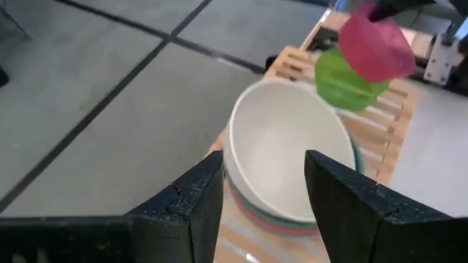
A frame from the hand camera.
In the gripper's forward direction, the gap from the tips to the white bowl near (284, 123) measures 20.6 cm.
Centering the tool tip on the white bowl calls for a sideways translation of 4.3 cm to the right.
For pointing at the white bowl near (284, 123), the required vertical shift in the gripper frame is down.
